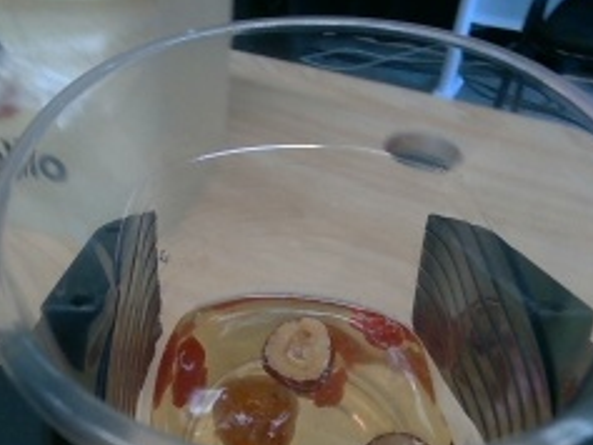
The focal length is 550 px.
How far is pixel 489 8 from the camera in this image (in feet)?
5.39

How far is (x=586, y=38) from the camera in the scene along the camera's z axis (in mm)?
1109

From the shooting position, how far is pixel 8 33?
0.668ft

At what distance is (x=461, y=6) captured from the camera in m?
1.65

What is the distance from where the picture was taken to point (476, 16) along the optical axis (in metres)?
1.67

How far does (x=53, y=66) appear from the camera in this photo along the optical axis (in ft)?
0.68

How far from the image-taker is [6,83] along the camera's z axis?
0.21m
